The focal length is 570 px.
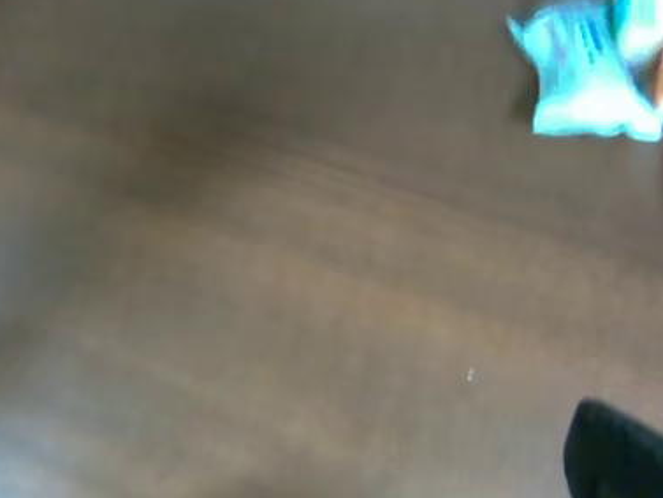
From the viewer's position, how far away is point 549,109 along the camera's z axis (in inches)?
15.92

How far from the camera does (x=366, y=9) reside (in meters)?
0.483

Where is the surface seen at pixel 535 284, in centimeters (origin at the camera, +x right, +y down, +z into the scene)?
(13.6, 2.3, 40.5)

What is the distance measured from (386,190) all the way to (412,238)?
4.1 cm

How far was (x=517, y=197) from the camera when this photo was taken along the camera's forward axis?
424mm

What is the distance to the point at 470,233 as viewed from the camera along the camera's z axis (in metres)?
0.418

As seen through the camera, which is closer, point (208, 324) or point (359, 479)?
point (359, 479)

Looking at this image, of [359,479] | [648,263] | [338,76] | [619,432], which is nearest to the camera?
[619,432]

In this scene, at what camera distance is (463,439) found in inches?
14.84

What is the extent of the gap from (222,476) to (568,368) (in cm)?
23.5

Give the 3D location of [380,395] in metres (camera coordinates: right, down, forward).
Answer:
(0.031, 0.096, 0.388)

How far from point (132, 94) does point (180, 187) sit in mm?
104

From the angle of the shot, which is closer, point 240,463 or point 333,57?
point 240,463

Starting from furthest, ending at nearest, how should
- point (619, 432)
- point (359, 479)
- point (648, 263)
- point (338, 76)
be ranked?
1. point (338, 76)
2. point (648, 263)
3. point (359, 479)
4. point (619, 432)

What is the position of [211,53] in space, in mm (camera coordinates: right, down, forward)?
(-104, -170, 479)

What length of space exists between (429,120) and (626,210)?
150mm

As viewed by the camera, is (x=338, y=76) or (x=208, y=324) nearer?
(x=208, y=324)

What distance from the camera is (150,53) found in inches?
19.03

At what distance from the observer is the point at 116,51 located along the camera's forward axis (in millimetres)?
486

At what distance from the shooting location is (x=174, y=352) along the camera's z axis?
1.321 feet

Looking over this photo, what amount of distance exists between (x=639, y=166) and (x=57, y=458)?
459 millimetres

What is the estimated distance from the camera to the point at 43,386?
400mm

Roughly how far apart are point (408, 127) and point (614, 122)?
138 mm
